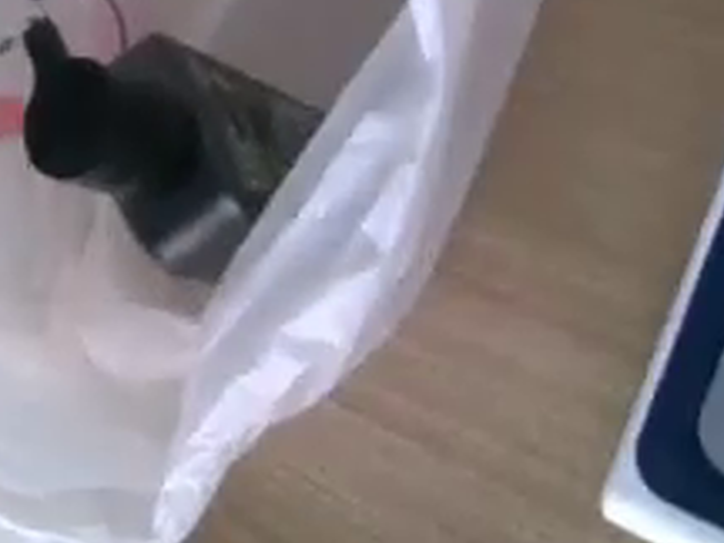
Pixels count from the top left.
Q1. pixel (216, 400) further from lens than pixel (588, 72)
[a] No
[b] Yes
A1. a

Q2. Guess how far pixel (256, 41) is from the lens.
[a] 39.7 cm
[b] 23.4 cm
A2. a

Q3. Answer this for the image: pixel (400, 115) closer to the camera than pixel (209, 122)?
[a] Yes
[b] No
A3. a

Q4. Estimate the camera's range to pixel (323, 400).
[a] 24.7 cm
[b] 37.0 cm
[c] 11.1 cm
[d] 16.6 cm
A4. b

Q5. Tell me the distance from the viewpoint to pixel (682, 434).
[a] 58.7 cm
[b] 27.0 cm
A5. b

